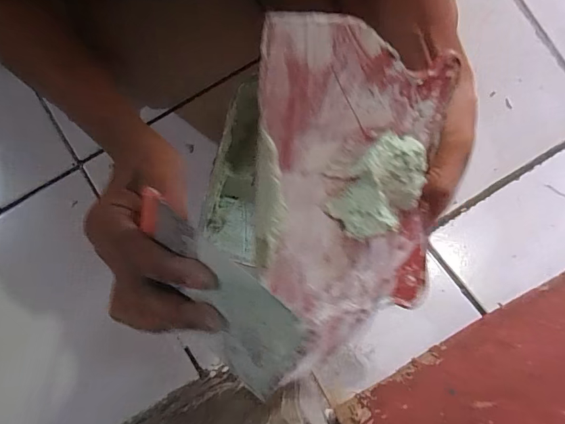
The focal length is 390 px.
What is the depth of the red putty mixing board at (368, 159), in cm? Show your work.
Opposite edges: (360, 19), (336, 348)
Physical size ≈ 19.1 cm
Apparent size = √((360 - 336)² + (348 - 19)²) = 330 px
Distance from the camera = focal length × physical size / apparent size = 390 × 19.1 / 330 = 22.6 cm
